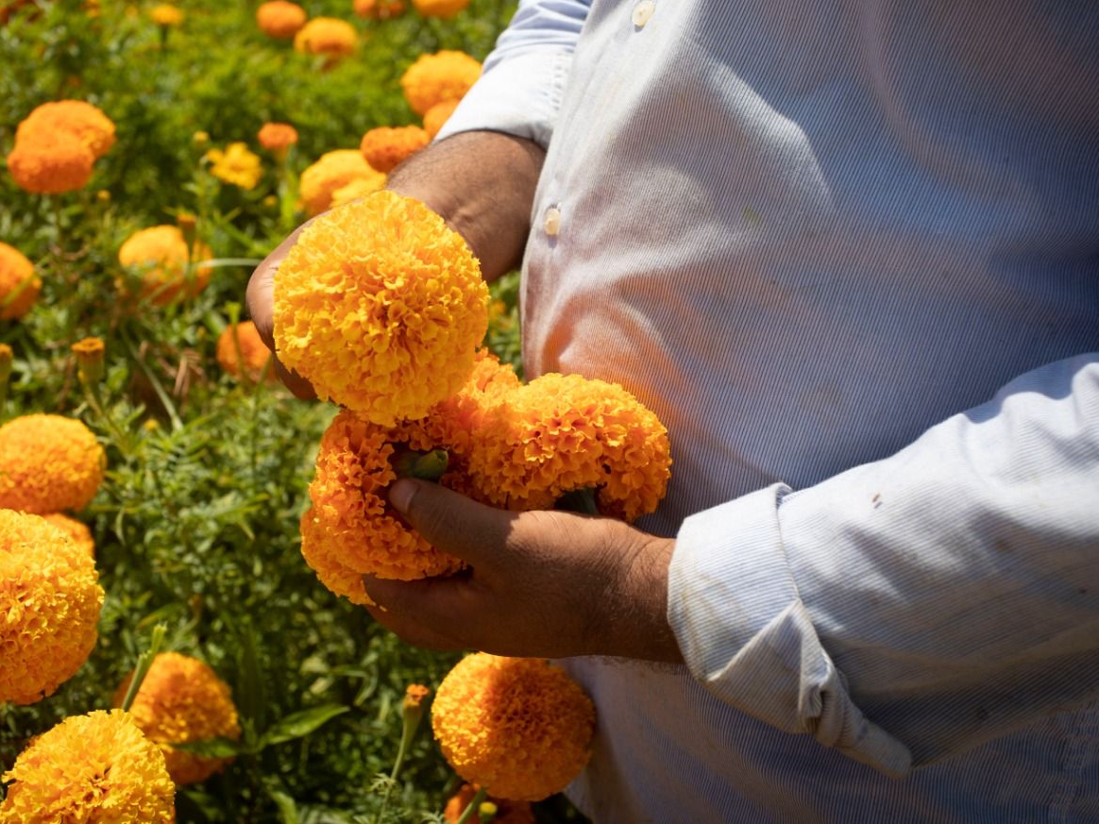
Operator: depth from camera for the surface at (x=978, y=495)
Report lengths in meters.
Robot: 0.541 meters
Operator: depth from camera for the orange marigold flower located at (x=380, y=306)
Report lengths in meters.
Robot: 0.560 meters
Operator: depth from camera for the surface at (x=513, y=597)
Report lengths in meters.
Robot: 0.611 meters
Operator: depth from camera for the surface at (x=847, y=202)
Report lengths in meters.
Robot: 0.613 meters
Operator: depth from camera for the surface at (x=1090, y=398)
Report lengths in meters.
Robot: 0.535 meters
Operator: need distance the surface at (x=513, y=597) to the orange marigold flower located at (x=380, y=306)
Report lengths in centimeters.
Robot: 14.7 centimeters
